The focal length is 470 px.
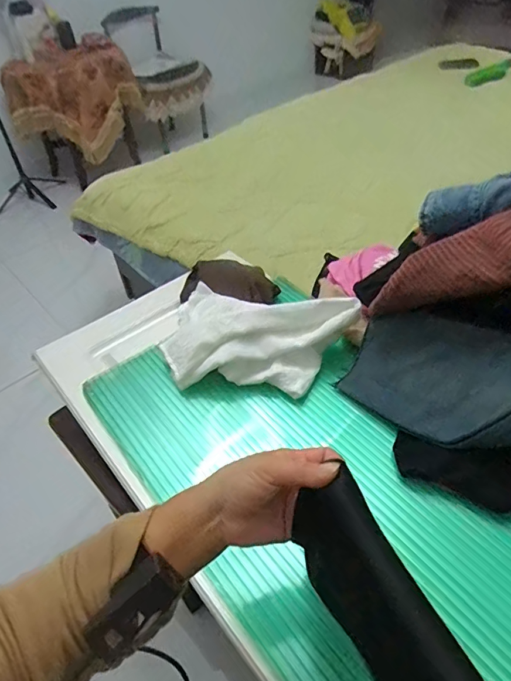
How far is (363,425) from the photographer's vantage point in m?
0.646

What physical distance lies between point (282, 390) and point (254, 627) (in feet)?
0.991

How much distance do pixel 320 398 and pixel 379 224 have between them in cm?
56.1

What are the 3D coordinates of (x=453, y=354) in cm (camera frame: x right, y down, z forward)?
(25.9, 1.8, 60.9)

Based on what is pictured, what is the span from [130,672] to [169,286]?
3.100ft

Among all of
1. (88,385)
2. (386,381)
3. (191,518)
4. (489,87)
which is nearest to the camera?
(191,518)

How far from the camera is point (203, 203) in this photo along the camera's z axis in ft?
3.801

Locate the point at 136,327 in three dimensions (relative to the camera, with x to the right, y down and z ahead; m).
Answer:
(-0.214, -0.024, 0.844)

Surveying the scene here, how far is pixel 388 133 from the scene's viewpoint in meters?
1.365

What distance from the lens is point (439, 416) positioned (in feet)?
1.941

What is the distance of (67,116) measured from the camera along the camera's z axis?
6.388ft

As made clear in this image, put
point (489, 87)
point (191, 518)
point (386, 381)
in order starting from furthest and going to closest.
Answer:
1. point (489, 87)
2. point (386, 381)
3. point (191, 518)

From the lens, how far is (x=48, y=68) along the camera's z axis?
1835 mm

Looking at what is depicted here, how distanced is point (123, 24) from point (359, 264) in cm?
192.4

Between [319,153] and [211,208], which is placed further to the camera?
[319,153]

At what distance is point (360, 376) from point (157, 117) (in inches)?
85.55

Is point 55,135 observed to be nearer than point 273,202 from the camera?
No

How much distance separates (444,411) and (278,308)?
271 mm

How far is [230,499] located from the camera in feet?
1.217

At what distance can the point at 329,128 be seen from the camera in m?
1.402

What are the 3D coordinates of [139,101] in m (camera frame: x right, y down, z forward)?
(-0.552, -1.138, 2.228)

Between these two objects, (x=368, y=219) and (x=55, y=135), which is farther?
(x=55, y=135)

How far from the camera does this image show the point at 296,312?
69.8cm
